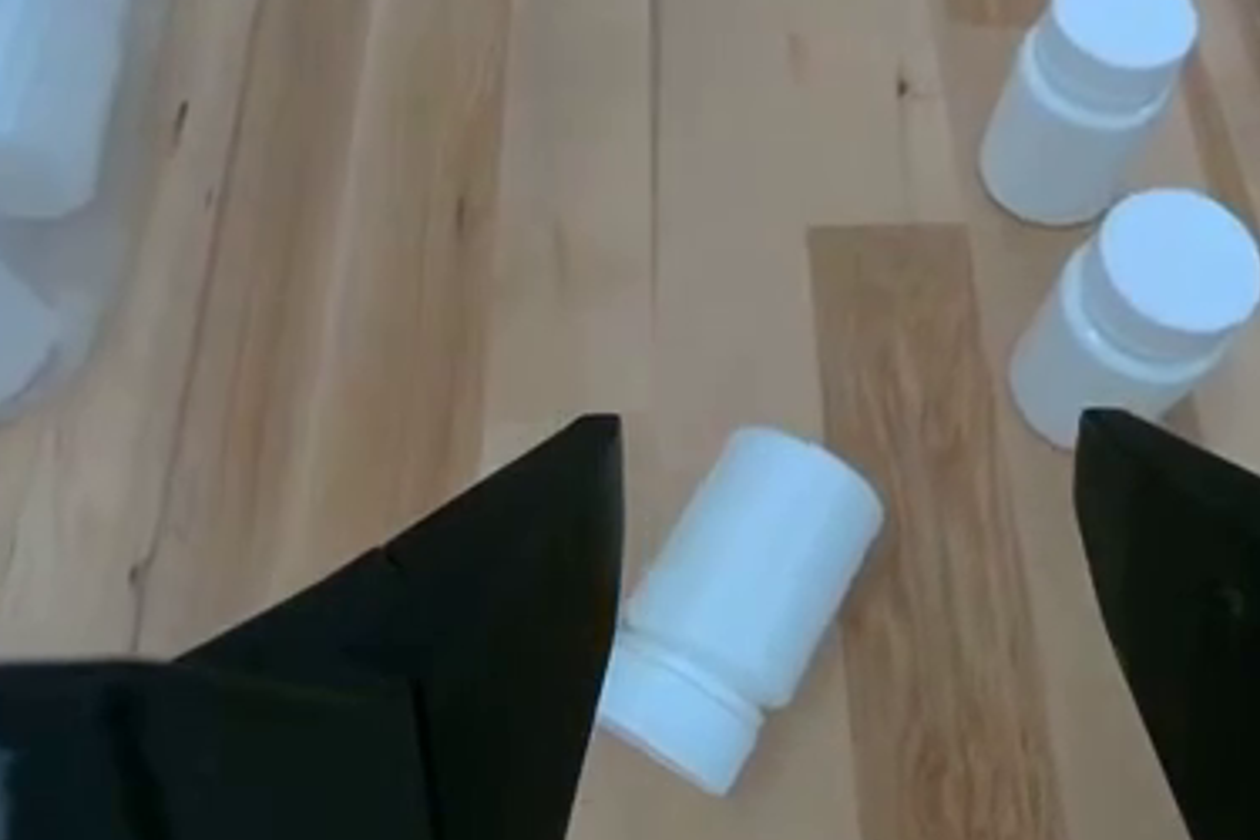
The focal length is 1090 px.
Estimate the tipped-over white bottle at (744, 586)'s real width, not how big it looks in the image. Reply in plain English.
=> To grasp the tipped-over white bottle at (744, 586), the gripper must open about 3.7 cm.
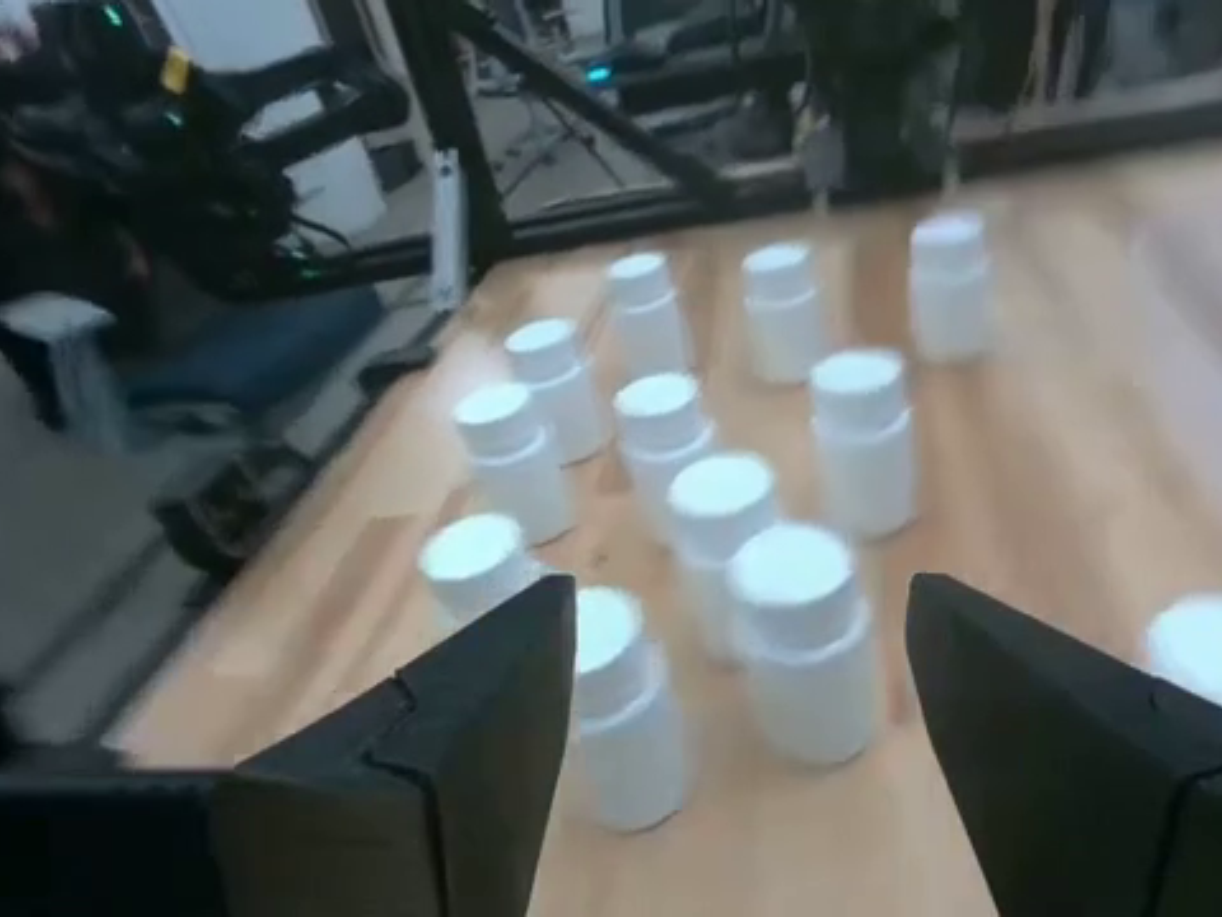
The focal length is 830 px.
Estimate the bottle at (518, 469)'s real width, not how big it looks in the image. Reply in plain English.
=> To grasp the bottle at (518, 469), the gripper must open about 3.7 cm.
